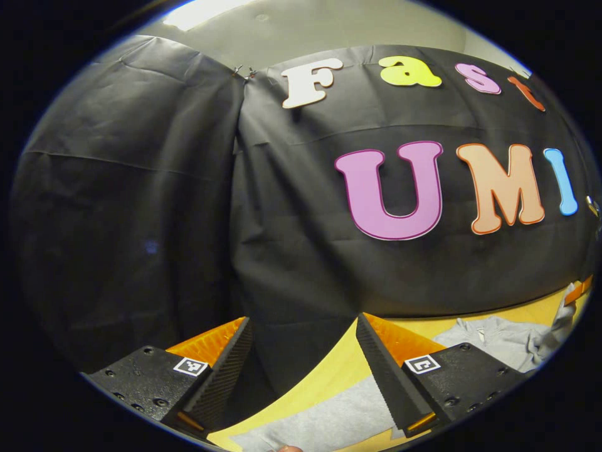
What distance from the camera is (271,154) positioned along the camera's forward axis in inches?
26.79

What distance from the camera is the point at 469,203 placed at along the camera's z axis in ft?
1.421

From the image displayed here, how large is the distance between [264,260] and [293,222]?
7.11 inches

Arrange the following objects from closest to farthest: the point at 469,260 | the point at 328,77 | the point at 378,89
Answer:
the point at 469,260
the point at 378,89
the point at 328,77

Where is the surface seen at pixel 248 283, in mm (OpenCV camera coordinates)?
(-192, 234, 680)

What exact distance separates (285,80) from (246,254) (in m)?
0.896

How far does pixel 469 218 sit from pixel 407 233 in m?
0.213

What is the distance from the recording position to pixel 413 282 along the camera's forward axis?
1.748ft

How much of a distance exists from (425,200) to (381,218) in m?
0.145

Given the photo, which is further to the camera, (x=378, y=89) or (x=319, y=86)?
(x=319, y=86)

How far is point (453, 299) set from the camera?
1.513 feet

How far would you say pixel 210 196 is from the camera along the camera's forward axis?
23.20 inches

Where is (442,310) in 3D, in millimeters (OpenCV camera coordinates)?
(461, 311, 480)

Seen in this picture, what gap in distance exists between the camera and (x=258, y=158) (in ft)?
2.258

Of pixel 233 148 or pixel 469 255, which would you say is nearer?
pixel 469 255

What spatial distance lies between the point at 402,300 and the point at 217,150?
85.2 centimetres

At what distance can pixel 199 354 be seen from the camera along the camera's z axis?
0.253ft

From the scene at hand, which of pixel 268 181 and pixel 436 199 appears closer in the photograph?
pixel 436 199

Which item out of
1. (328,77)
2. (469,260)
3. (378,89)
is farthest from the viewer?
(328,77)

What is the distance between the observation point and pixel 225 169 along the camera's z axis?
65.9 cm

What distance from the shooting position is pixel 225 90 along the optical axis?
0.652m

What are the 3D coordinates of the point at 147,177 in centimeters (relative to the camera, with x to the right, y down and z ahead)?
(-37.0, -13.3, 36.6)

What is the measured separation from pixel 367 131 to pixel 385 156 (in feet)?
0.389
